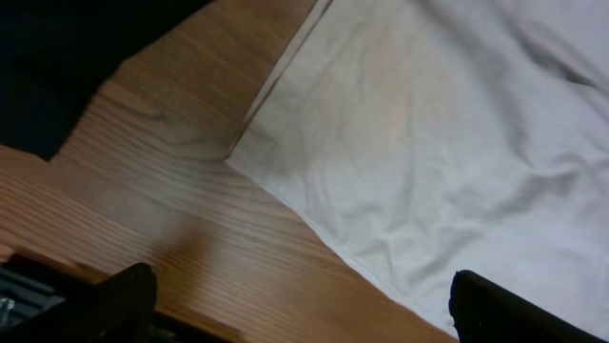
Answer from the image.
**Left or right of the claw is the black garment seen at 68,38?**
Left

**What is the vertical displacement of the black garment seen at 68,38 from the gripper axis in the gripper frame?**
6.2 cm up

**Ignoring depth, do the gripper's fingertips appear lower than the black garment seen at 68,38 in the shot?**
Yes

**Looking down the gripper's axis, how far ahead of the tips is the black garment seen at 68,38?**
Approx. 16.1 cm

